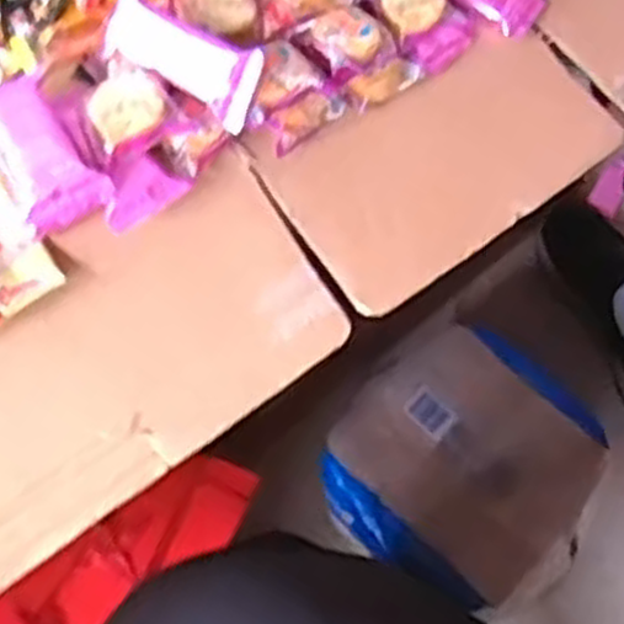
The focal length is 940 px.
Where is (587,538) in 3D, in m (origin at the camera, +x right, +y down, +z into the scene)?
(0.273, 0.218, 0.947)

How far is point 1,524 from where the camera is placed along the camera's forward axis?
19.72 inches

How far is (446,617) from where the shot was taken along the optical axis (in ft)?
1.656

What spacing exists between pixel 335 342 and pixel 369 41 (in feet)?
0.585

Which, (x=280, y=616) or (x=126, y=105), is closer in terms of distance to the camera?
(x=280, y=616)

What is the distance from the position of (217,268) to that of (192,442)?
0.093 m

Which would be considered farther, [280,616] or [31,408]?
[31,408]

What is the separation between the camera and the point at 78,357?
1.703 feet

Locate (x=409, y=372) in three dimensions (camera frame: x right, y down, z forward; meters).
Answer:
(0.087, 0.049, 0.835)

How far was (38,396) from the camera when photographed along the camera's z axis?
0.512m

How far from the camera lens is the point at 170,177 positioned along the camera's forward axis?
526mm

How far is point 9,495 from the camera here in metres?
0.503

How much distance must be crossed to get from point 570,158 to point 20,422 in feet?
1.152

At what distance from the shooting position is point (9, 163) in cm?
52.2

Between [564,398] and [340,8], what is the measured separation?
417mm

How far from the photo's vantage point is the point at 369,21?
1.807ft

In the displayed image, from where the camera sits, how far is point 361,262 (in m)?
0.544

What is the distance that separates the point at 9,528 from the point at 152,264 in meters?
0.143

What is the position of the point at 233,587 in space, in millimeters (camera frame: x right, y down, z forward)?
(-33, 123, 471)

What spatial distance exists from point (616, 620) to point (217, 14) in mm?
687
